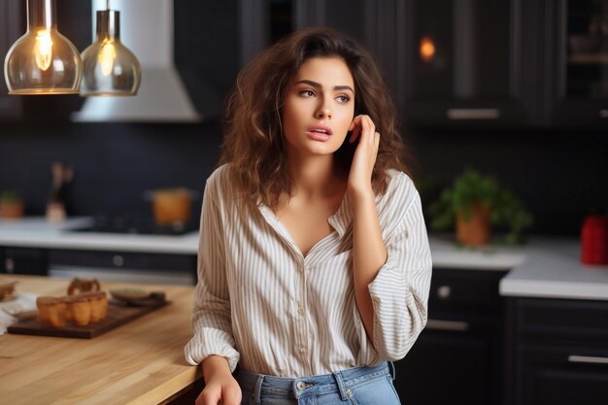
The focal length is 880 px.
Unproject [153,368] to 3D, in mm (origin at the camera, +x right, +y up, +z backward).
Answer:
(-334, -369, -1961)

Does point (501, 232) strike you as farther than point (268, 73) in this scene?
Yes

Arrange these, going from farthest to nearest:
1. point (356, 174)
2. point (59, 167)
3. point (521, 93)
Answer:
point (59, 167) → point (521, 93) → point (356, 174)

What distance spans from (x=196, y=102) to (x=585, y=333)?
82.5 inches

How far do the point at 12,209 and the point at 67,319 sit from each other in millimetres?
2696

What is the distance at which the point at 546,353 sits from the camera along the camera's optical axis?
3.17 meters

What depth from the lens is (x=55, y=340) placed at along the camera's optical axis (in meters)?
2.21

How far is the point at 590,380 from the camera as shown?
10.2ft

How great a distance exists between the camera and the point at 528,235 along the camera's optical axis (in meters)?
4.14

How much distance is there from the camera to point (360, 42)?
3930 mm

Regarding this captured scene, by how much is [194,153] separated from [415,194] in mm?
2671

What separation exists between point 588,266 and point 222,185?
1.84 meters

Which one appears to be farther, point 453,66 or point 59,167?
point 59,167

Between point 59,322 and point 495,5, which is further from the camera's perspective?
point 495,5

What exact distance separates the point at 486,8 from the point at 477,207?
85 cm

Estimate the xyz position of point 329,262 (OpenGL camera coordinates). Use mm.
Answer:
(59, -137, -2012)

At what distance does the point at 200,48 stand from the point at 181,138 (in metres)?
0.52

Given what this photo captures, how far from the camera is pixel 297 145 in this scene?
6.72ft

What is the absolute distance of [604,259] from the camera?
3443 mm

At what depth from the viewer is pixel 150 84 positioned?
13.9 feet

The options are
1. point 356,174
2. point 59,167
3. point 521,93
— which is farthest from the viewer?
point 59,167

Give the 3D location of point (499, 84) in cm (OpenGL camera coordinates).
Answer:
(84, 51, -378)

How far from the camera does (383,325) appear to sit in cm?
191
